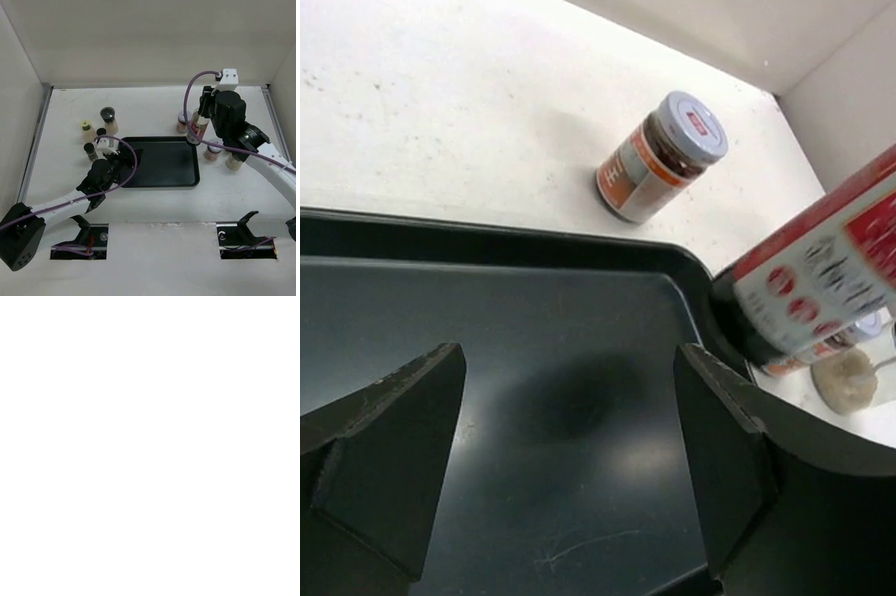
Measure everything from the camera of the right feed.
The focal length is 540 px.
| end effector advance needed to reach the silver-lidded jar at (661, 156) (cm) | 25 |
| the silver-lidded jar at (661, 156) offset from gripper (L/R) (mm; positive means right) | 62 |
